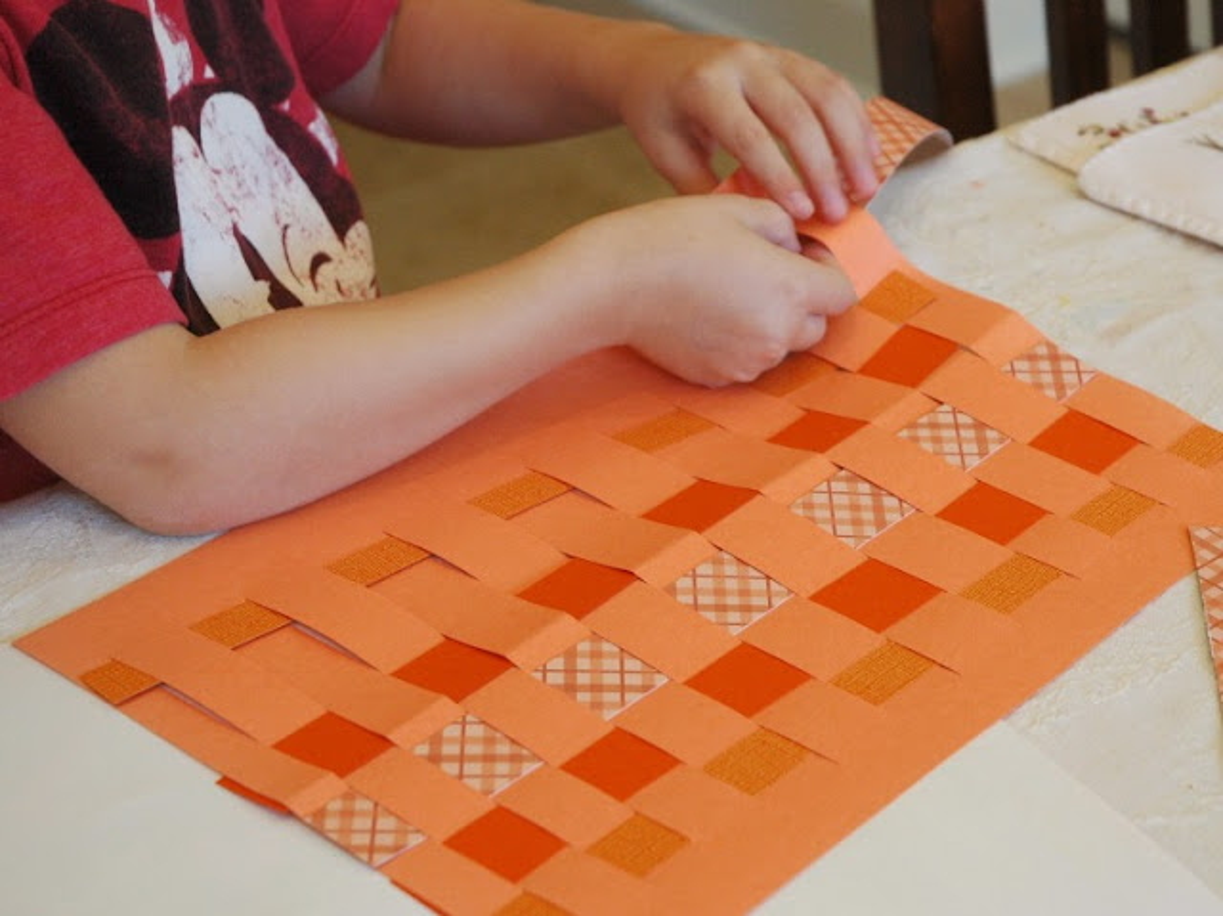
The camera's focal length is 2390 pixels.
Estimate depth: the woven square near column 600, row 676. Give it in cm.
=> 70.7 centimeters
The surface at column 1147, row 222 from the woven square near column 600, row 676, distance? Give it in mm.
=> 304 millimeters
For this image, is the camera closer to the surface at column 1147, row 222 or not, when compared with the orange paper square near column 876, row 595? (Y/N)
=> N
